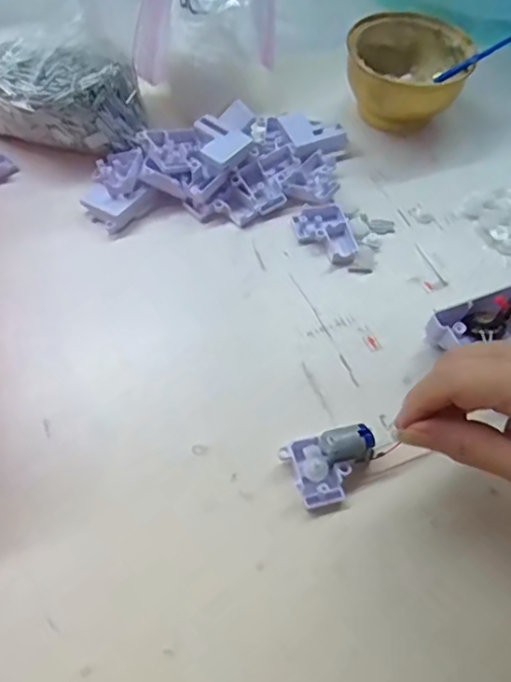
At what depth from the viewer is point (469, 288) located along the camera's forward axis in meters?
0.392

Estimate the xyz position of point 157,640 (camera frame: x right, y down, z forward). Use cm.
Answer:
(-4.6, 14.0, 26.6)

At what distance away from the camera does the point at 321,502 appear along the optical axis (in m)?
0.304

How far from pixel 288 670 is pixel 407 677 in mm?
56

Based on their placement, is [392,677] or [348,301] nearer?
[392,677]

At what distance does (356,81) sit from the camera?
0.453 meters

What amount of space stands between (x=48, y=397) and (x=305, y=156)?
0.859 feet

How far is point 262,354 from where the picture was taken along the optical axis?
35.4 centimetres

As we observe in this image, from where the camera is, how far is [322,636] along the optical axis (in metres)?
0.272

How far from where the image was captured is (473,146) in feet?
1.619

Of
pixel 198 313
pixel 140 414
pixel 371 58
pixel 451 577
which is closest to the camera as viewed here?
pixel 451 577

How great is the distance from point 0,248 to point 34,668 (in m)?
0.265

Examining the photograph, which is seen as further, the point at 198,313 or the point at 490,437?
the point at 198,313

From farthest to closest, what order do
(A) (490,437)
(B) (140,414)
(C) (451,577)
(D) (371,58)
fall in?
(D) (371,58) > (B) (140,414) > (C) (451,577) > (A) (490,437)

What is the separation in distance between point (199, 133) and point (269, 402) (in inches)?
8.71

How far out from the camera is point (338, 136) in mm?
452

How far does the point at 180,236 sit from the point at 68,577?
0.228 m

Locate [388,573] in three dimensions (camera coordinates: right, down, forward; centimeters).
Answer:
(6.7, 11.7, 28.8)

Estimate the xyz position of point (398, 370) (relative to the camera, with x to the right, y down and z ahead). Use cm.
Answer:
(8.8, 1.8, 35.5)

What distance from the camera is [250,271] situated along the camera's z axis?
38.9 cm

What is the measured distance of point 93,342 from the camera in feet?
1.159

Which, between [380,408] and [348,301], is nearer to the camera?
[380,408]

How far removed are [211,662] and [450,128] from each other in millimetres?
420
